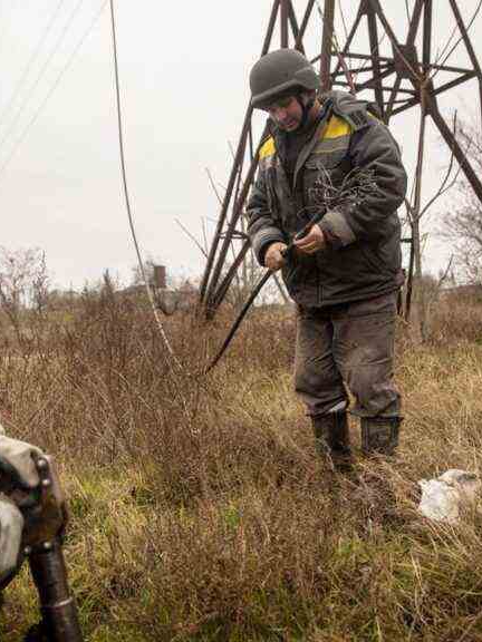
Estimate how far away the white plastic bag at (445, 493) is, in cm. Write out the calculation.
Edges: (417, 485), (481, 485)
True size ≈ 24.5 cm
Size in the image = 481 − 417 = 64 px
Focal length ≈ 580 px
Distance from the camera = focal length × true size / size in the image = 580 × 24.5 / 64 = 222.0 cm
